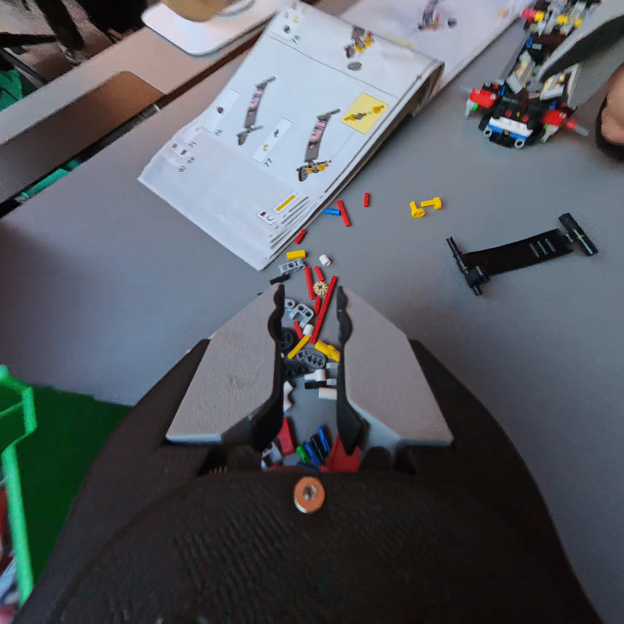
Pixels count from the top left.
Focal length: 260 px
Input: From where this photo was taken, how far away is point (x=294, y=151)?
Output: Approximately 0.269 m.
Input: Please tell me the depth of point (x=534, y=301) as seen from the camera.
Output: Approximately 0.212 m.
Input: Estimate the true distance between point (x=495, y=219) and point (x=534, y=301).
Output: Approximately 0.083 m.
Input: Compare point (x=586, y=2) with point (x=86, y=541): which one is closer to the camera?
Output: Point (x=86, y=541).
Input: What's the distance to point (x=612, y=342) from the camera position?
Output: Approximately 0.197 m.
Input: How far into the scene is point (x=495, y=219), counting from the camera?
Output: Approximately 0.242 m.
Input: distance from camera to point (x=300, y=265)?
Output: Approximately 0.231 m.
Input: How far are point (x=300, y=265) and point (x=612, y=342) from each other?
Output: Approximately 0.247 m.
